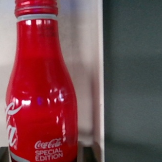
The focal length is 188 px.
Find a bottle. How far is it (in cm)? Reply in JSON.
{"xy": [42, 95], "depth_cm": 11.5}
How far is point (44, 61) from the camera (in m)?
0.117
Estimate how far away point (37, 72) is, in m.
0.117
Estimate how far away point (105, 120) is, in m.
0.166
